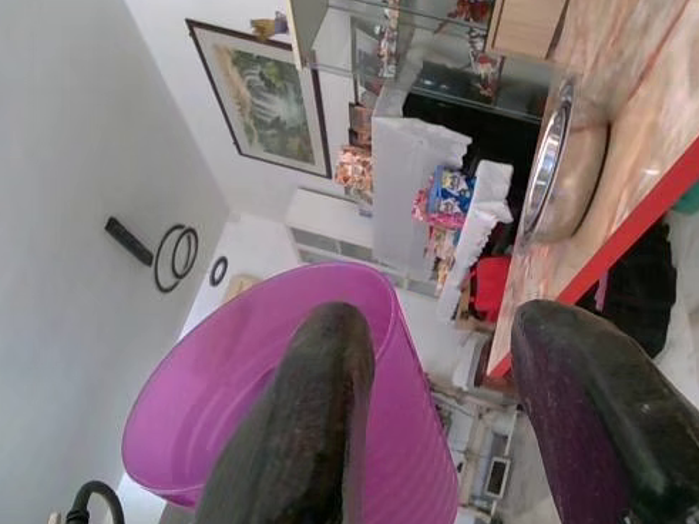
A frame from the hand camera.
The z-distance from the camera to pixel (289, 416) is 6 cm.
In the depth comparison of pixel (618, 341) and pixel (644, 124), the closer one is pixel (618, 341).
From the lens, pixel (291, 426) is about 6 cm away.
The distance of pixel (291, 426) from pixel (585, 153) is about 48 cm.
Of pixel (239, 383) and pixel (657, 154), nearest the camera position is pixel (239, 383).
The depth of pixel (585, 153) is 48 cm.
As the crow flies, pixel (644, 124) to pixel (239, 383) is 36 cm.
